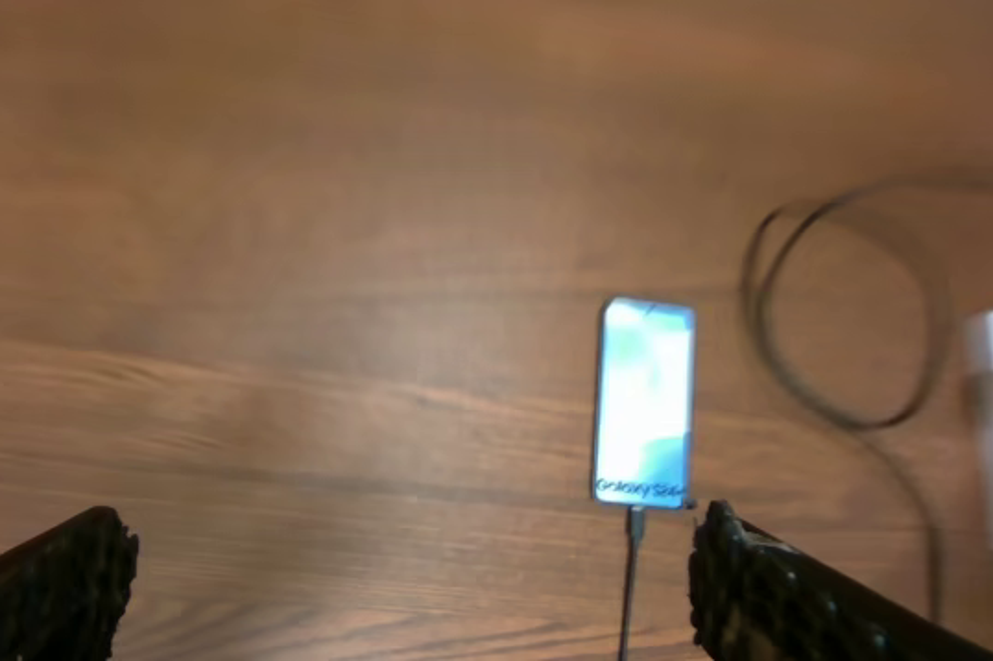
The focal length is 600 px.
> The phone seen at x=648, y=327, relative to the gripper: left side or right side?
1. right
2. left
1. right
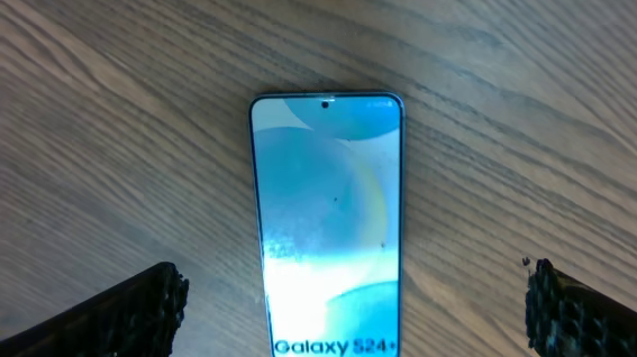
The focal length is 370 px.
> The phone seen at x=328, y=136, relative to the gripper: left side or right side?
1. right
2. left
2. left
